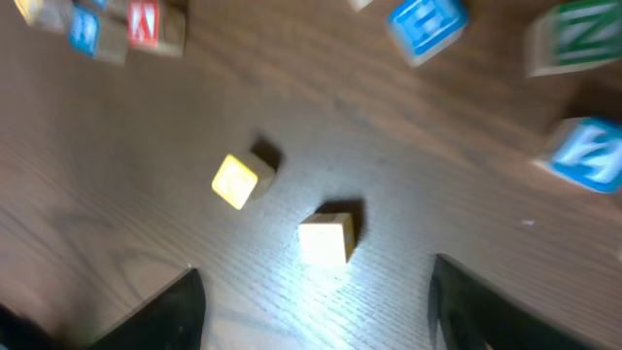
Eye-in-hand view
If the goal is to widen the gap to the blue-lettered cube at [581, 154], should the gripper travel up or down in the image?
Answer:
down
Is the wooden block at [245, 175] situated farther than 30 centimetres from the tips of the gripper's fingers, straight-line? Write 1 for yes and 0 for no.
Answer:
0
Answer right or left: where is the blue-lettered cube at [581, 154] relative to the wooden block at [245, 175] in the photo?
Answer:
right
